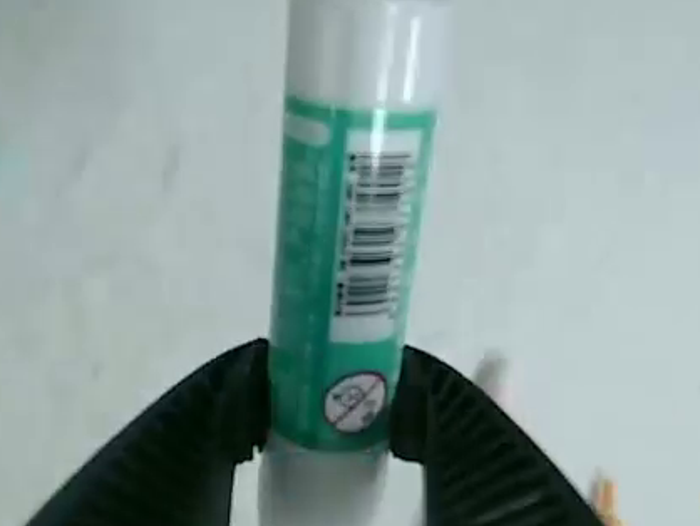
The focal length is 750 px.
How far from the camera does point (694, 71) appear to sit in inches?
12.83

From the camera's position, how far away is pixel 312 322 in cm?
11.7

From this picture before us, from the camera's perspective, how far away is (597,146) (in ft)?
1.036

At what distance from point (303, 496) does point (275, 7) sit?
19.8 cm

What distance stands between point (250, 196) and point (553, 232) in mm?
126

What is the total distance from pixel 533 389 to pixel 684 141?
0.126 meters

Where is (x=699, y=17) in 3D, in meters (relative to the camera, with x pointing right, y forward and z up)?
(0.150, 0.324, 0.105)

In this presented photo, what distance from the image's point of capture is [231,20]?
0.894 feet

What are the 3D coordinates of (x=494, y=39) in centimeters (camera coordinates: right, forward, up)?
(5.8, 30.1, 8.9)

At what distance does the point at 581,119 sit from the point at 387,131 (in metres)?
0.231

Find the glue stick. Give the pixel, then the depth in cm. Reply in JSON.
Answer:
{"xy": [359, 211], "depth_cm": 11.0}

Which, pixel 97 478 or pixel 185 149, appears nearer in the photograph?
pixel 97 478

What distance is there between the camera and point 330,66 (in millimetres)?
102

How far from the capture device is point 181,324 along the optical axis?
27.4cm

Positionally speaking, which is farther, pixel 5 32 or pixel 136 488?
pixel 5 32

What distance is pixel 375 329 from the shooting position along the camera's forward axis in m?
0.118

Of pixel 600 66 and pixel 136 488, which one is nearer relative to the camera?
pixel 136 488

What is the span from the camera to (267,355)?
0.431 ft
